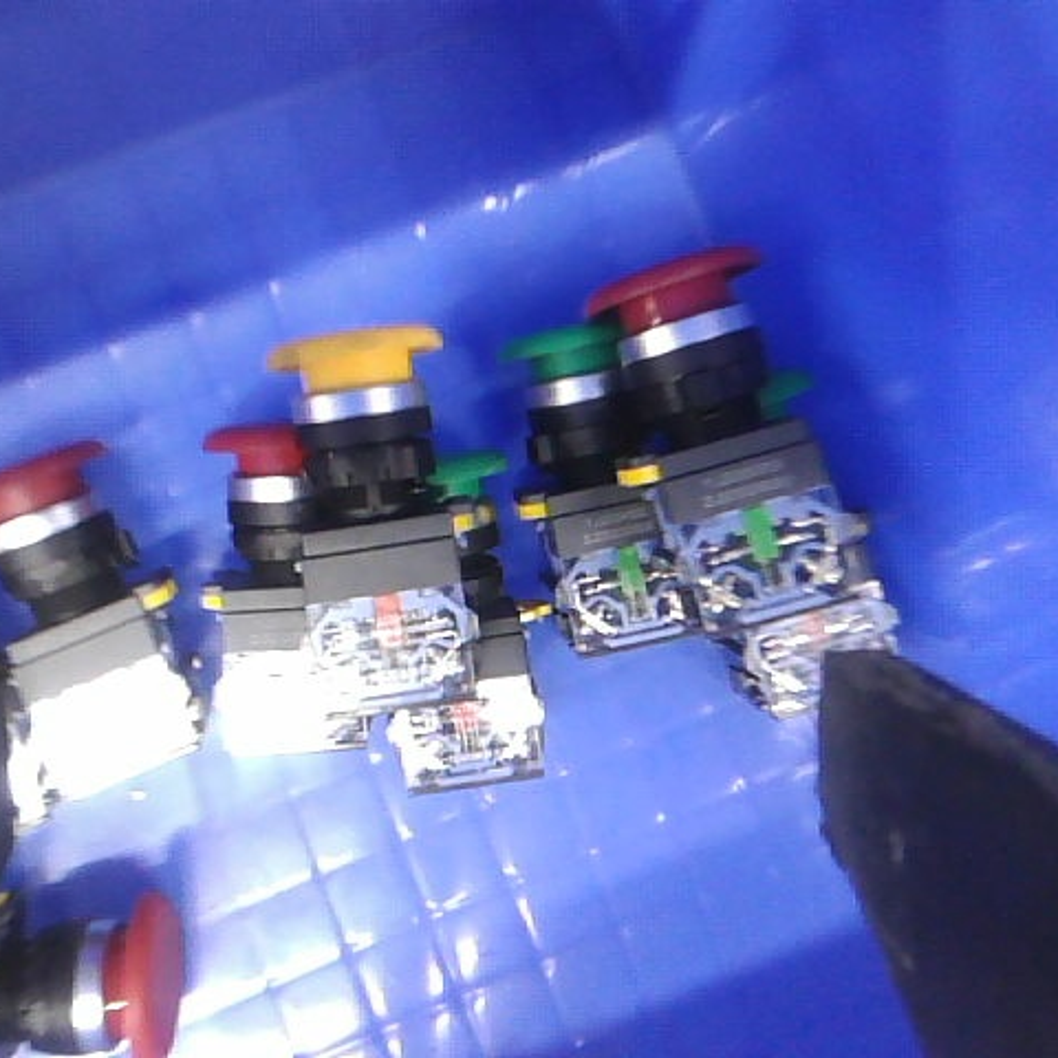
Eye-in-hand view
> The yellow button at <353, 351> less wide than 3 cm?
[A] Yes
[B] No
A
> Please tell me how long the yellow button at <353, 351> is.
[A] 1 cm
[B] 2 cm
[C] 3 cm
C
